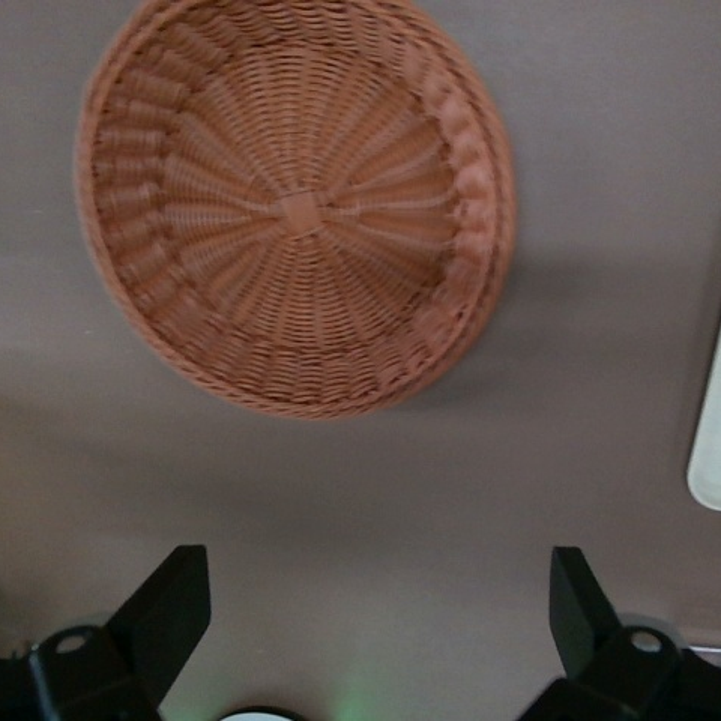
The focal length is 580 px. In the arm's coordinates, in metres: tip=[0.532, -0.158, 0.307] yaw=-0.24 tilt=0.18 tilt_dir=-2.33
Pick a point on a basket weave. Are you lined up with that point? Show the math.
Basket weave: pixel (295, 179)
Going straight down, the gripper lands at: (442, 321)
Error right in the picture ≈ -0.105 m
Error up in the picture ≈ 0.099 m
Picture right, in the arm's axes = (cos(yaw), sin(yaw)) = (cos(-0.24), sin(-0.24)) = (0.971, -0.238)
Picture up, in the arm's axes = (-sin(yaw), cos(yaw)) = (0.238, 0.971)
Move = error right × picture right + error up × picture up = -0.105 × (0.971, -0.238) + 0.099 × (0.238, 0.971) = (-0.078, 0.121) m
Target = tip + move = (0.532, -0.158) + (-0.078, 0.121) = (0.454, -0.037) m
Length of the move = √((-0.078)² + 0.121²) = 0.144 m
Lined up (within 0.02 m)? 0.144 ≥ 0.02, so no
